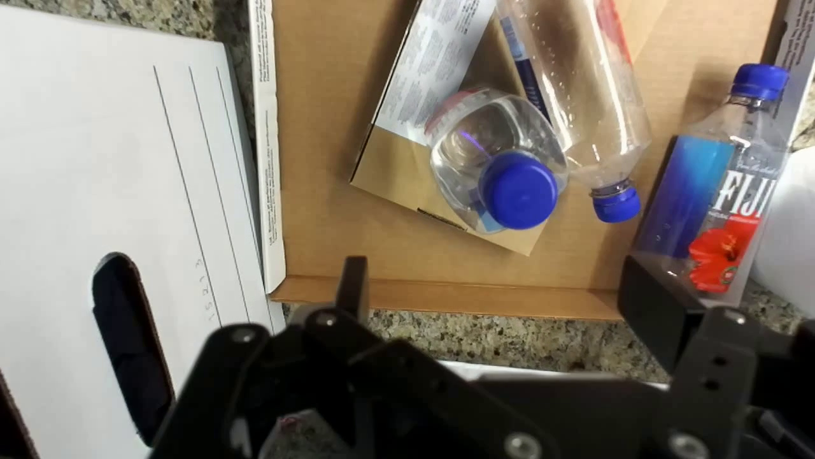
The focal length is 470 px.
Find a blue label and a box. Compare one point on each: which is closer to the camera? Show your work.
Blue label: pixel (700, 157), depth ≈ 35.2 cm
Box: pixel (440, 269), depth ≈ 42.6 cm
Compare the depths: 35.2 < 42.6
Closer: blue label
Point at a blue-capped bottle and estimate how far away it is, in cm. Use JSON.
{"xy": [728, 157], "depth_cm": 33.2}
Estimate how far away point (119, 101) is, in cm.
23.1
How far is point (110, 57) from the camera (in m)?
0.227
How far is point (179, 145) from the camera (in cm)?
28.4
